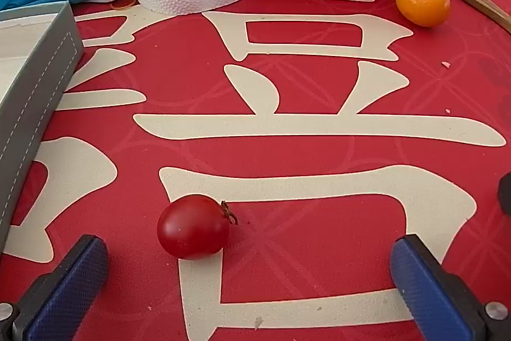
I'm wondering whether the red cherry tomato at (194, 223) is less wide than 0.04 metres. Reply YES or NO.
YES

